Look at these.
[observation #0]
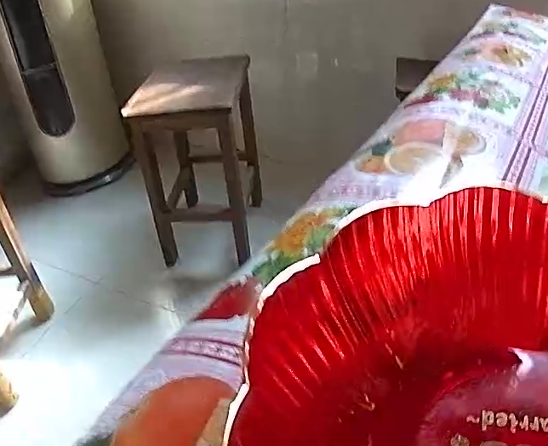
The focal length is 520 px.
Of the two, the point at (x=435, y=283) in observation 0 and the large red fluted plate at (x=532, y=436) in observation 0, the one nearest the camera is the large red fluted plate at (x=532, y=436) in observation 0.
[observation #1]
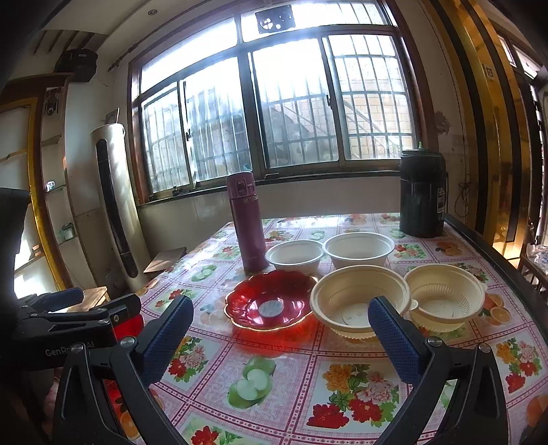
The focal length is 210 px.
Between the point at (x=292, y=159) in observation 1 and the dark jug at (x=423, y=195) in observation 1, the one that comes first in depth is the dark jug at (x=423, y=195) in observation 1.
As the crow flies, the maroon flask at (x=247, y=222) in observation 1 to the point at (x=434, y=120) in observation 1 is 5 feet.
